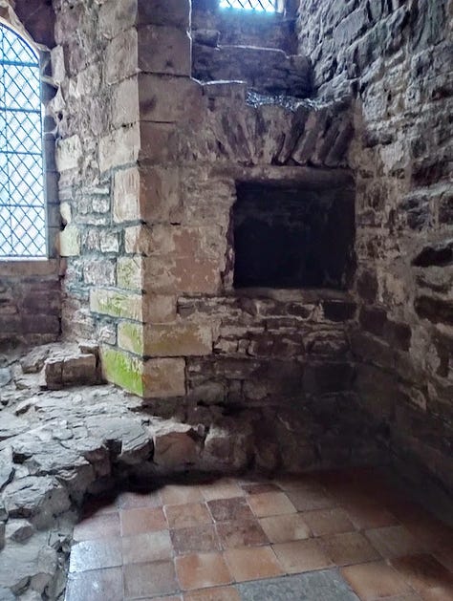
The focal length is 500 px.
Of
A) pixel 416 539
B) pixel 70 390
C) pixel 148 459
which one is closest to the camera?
pixel 416 539

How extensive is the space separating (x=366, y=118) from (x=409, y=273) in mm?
1076

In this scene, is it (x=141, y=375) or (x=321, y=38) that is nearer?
(x=141, y=375)

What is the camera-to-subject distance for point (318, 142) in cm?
327

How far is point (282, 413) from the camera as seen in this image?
11.0ft

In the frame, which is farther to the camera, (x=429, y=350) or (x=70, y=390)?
(x=70, y=390)

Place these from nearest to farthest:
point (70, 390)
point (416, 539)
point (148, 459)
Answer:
1. point (416, 539)
2. point (148, 459)
3. point (70, 390)

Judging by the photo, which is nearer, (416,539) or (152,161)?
(416,539)

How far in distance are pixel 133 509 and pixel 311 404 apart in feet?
4.62

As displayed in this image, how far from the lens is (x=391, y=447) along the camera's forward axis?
3.12 meters

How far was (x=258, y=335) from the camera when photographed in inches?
132

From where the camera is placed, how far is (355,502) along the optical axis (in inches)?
108

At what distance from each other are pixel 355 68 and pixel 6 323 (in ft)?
10.5

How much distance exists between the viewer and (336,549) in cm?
232

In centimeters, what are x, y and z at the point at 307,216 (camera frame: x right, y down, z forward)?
(61, -63, 378)

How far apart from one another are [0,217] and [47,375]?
146 cm

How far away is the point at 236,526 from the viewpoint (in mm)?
2480

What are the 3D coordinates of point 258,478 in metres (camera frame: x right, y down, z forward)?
(0.19, 1.05, 2.97)

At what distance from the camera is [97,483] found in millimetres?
2742

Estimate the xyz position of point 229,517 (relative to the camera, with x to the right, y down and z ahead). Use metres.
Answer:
(0.02, 1.11, 2.56)

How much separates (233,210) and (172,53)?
1.05 metres

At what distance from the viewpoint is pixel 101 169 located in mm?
3445

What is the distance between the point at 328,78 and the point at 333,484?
2.82m
